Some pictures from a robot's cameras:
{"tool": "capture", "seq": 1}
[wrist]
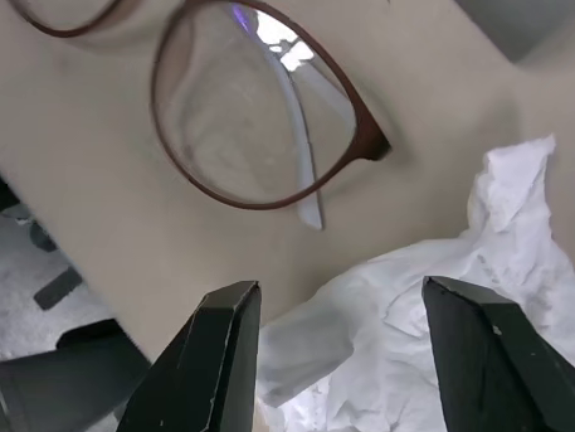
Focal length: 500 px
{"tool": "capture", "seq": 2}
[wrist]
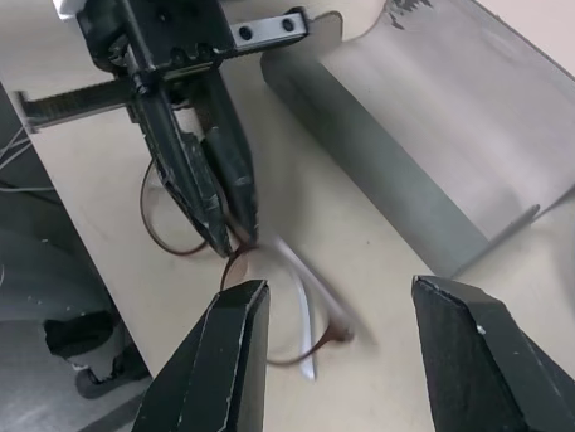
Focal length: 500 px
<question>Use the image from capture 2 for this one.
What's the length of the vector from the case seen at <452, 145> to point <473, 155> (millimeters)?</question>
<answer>12</answer>
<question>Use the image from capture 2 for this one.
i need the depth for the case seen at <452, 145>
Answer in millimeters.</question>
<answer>268</answer>
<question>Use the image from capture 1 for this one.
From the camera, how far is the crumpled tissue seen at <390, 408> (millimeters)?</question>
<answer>128</answer>
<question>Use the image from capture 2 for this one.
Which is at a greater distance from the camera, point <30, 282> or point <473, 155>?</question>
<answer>point <30, 282></answer>
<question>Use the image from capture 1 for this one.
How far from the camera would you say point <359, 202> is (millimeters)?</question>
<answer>146</answer>
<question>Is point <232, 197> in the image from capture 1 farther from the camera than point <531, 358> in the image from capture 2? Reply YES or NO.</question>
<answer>YES.</answer>
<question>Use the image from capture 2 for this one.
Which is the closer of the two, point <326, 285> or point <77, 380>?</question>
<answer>point <326, 285></answer>
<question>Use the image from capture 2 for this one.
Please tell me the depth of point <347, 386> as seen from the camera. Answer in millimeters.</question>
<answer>205</answer>
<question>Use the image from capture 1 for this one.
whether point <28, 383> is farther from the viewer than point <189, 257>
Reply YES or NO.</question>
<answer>YES.</answer>
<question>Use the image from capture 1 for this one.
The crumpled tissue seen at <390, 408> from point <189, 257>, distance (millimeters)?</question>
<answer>69</answer>
